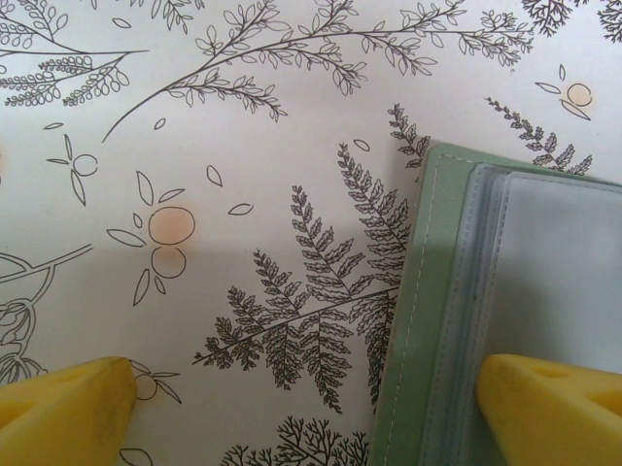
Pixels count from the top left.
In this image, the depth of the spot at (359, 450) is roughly 9.9 cm.
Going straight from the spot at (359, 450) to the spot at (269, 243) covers 6.0 cm.
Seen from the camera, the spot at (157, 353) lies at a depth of 10.0 cm.
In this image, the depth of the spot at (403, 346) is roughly 9.6 cm.
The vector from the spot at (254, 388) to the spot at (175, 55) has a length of 9.7 cm.
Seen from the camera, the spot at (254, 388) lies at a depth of 10.0 cm.
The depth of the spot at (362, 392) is 10.0 cm.
